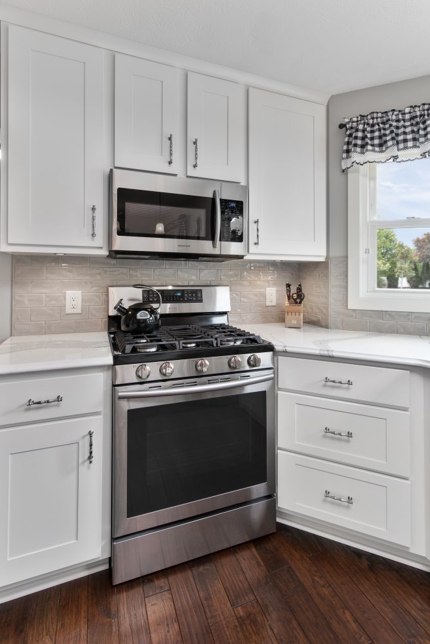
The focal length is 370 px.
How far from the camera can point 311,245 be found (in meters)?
2.33

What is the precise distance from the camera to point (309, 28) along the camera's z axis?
5.68 ft

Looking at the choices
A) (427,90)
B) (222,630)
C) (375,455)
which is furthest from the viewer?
(427,90)

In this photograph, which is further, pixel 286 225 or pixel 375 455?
pixel 286 225

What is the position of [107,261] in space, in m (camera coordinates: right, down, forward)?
(-0.62, -0.35, 2.11)

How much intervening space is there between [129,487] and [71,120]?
1680mm

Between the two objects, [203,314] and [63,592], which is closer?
[63,592]

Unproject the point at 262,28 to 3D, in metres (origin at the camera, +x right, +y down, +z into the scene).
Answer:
(0.22, -1.38, 1.73)

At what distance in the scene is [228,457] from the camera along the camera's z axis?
68.2 inches

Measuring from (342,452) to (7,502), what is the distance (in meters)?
1.42

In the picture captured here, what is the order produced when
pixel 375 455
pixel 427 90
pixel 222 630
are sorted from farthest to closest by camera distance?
1. pixel 427 90
2. pixel 375 455
3. pixel 222 630

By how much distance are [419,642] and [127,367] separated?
1427 millimetres

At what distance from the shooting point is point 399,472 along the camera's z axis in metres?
1.60

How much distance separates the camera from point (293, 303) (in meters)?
2.38

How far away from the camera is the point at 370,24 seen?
1.71 metres

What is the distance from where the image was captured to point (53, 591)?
148 centimetres

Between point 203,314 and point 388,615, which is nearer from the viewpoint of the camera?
point 388,615

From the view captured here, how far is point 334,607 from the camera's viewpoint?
1415 mm

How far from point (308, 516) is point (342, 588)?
34 centimetres

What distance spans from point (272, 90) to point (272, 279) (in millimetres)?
1151

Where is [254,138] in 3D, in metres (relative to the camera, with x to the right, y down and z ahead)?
(0.23, -1.06, 2.13)

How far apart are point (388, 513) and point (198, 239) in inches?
62.3

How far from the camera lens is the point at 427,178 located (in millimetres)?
2178
